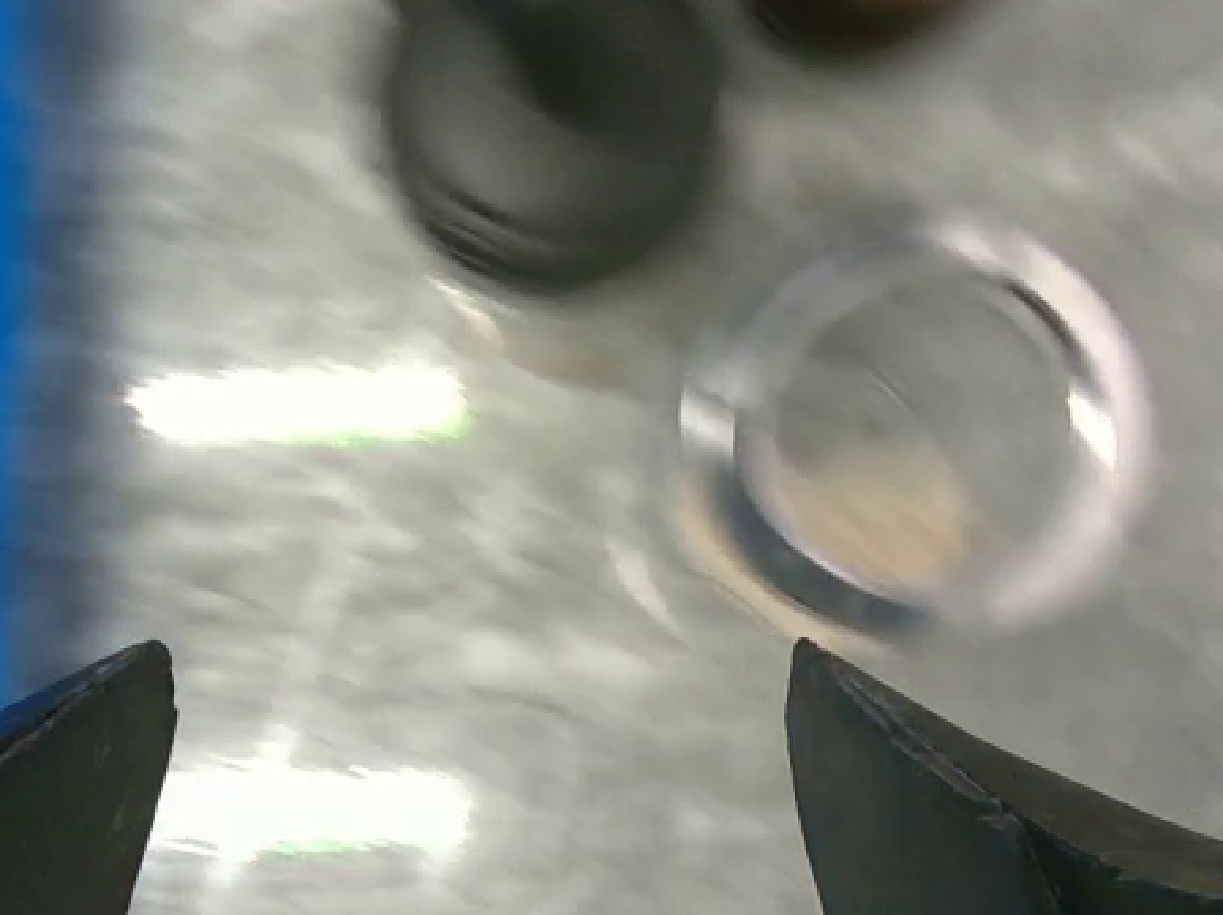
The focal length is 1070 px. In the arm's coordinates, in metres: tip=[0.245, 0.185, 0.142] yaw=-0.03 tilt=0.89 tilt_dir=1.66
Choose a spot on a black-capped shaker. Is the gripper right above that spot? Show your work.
Black-capped shaker: pixel (559, 102)
Where the gripper would land: (573, 617)
Offset right in the picture ≈ 0.009 m
Offset up in the picture ≈ 0.088 m
Picture right, in the arm's axes = (cos(yaw), sin(yaw)) = (cos(-0.03), sin(-0.03)) = (1.000, -0.030)
Picture up, in the arm's axes = (-sin(yaw), cos(yaw)) = (0.030, 1.000)
Move = offset right × picture right + offset up × picture up = 0.009 × (1.000, -0.030) + 0.088 × (0.030, 1.000) = (0.012, 0.088) m
Target = tip + move = (0.245, 0.185) + (0.012, 0.088) = (0.257, 0.273) m
Distance to move = √(0.012² + 0.088²) = 0.089 m
Lined up (within 0.02 m)? 0.089 ≥ 0.02, so no
